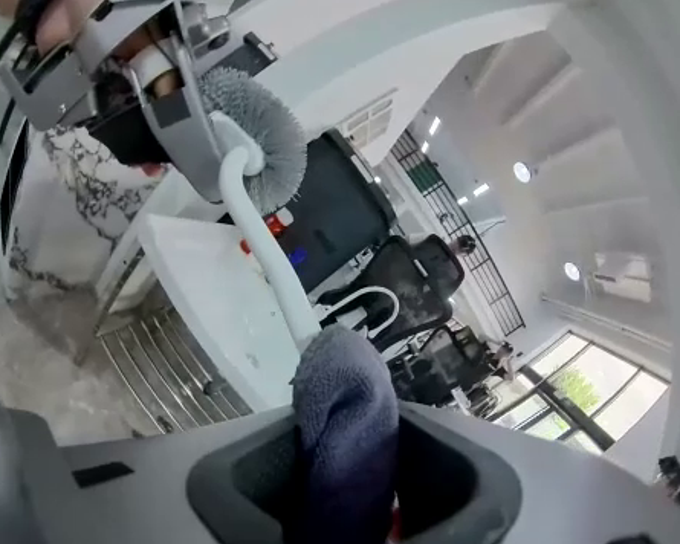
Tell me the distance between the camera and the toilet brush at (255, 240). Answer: 11 cm.
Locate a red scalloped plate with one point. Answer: Can't see any red scalloped plate.
